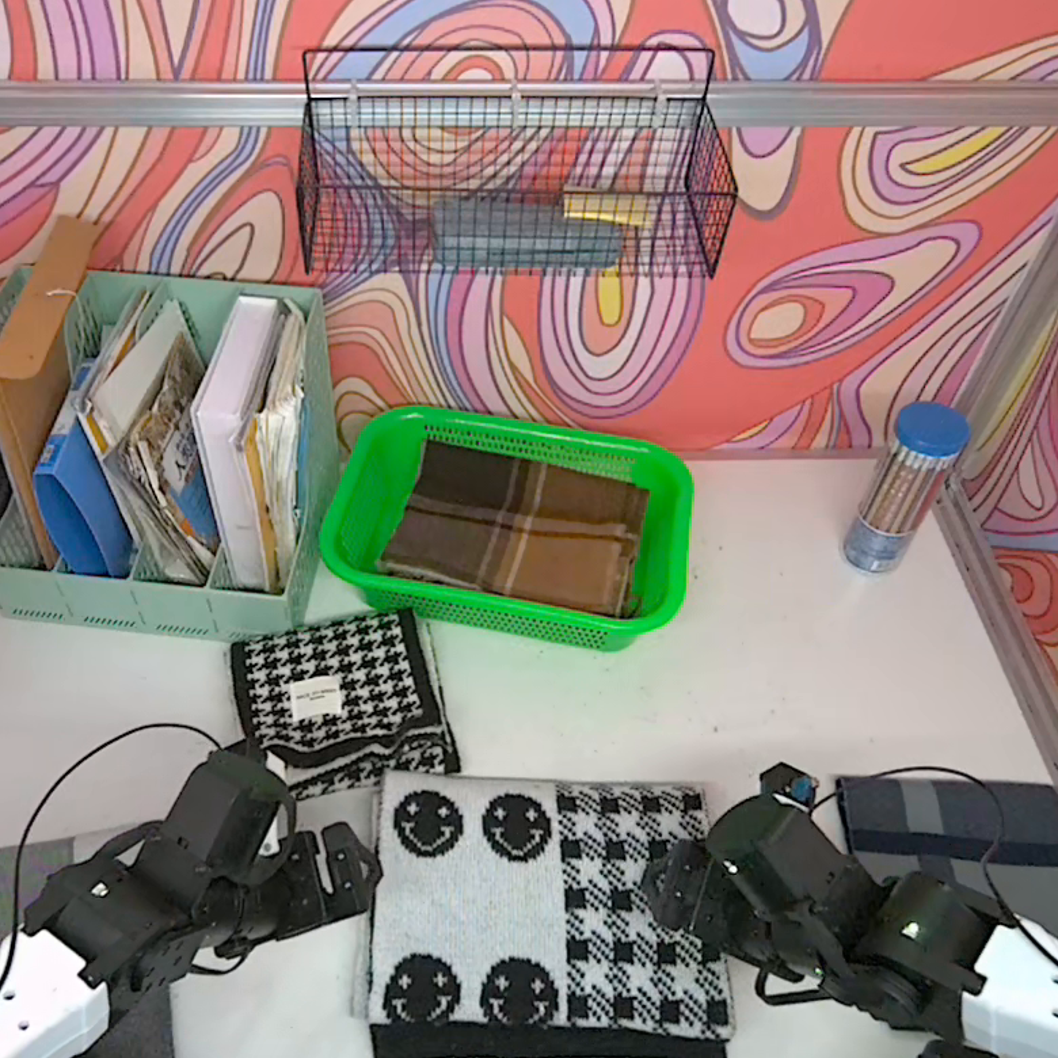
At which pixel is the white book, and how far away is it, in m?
(250, 402), 0.906 m
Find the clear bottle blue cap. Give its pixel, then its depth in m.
(931, 436), 0.981 m
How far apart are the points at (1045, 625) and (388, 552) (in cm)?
72.6
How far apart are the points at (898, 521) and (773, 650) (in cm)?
18.7
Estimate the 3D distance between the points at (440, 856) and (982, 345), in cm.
85.3
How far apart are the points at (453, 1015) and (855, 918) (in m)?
0.325
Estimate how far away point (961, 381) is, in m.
1.186
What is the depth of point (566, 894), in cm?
84.0
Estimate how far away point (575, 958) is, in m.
0.810
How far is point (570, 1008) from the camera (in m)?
0.784
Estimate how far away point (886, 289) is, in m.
1.097
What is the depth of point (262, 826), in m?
0.638
